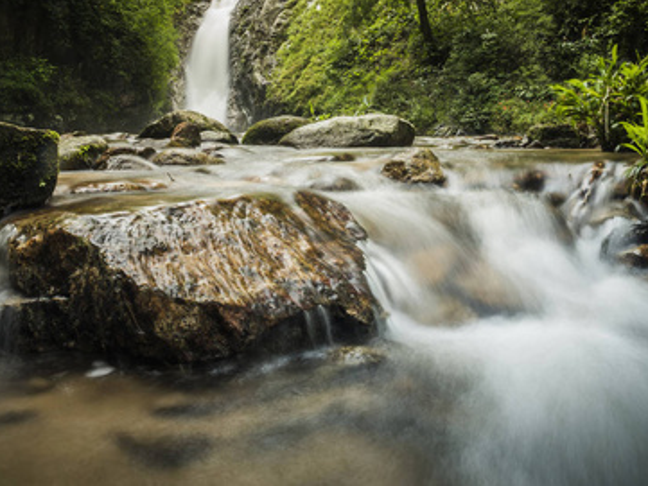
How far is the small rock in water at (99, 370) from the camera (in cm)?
206.2
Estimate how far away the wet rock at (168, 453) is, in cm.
153.6
